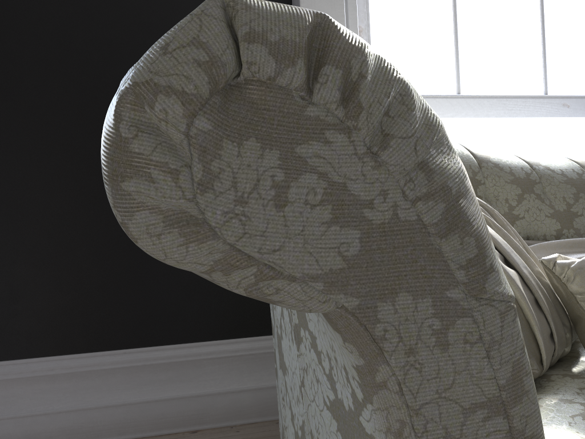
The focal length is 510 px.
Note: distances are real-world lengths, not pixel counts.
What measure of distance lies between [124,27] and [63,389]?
137 cm

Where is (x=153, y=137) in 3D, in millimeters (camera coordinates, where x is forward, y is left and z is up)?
(344, 94, 63)

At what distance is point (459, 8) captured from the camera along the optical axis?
218 centimetres

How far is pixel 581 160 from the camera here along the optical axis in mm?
1683

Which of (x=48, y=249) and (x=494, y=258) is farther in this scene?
(x=48, y=249)

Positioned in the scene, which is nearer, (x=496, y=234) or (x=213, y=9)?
(x=213, y=9)

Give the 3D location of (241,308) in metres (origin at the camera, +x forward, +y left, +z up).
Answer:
(2.01, 0.20, -0.32)

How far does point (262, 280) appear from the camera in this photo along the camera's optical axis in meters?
0.37

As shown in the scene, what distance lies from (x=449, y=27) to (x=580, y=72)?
0.67 metres

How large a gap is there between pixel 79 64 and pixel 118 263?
76cm

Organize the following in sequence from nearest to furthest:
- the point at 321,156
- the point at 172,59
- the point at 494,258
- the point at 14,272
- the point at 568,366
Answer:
1. the point at 172,59
2. the point at 321,156
3. the point at 494,258
4. the point at 568,366
5. the point at 14,272

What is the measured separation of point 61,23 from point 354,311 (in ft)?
6.36

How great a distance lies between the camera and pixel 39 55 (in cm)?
186

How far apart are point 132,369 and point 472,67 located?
187 centimetres

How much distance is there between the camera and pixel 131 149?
34 cm

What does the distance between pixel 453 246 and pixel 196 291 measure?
1687 mm

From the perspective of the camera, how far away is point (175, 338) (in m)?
1.96

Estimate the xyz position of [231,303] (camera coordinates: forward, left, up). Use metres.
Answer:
(2.01, 0.24, -0.29)

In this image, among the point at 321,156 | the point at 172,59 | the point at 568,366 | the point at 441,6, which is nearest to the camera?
the point at 172,59

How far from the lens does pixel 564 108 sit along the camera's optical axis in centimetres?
226

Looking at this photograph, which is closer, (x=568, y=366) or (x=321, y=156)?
(x=321, y=156)

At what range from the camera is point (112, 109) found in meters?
0.36

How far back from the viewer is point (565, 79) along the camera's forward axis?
7.51 ft
